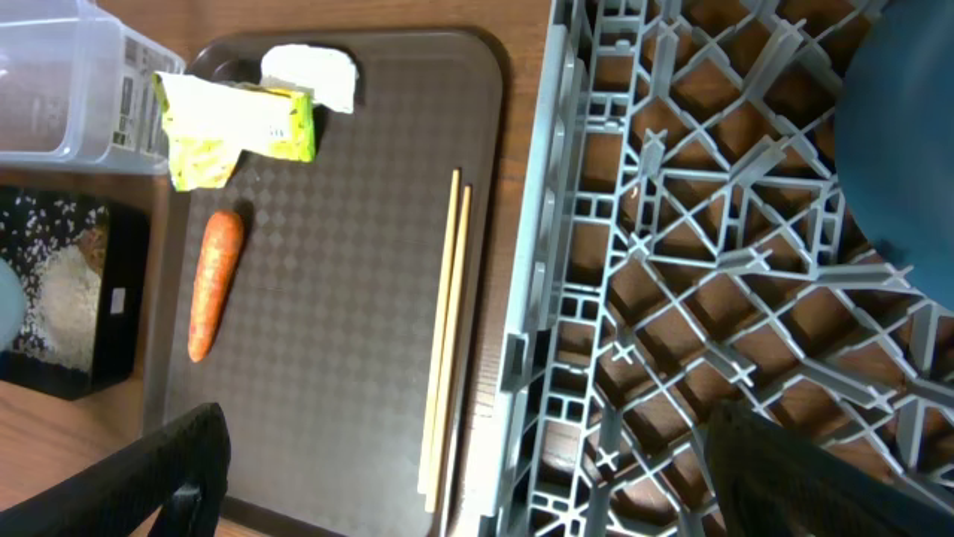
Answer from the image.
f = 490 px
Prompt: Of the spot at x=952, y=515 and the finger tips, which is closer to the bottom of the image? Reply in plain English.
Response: The spot at x=952, y=515 is nearer the bottom of the image than the finger tips.

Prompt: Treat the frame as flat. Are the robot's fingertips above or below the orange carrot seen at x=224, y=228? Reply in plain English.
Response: The robot's fingertips appear below the orange carrot seen at x=224, y=228 in the frame.

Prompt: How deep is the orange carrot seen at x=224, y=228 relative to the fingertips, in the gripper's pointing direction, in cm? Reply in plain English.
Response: The orange carrot seen at x=224, y=228 lies ahead of the gripper tips, along the gripper axis, by 29.8 centimetres.

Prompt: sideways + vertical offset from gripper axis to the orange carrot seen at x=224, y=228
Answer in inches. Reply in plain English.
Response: The sideways and vertical offset from the gripper's axis to the orange carrot seen at x=224, y=228 is 8.1 inches to the left and 2.6 inches down.

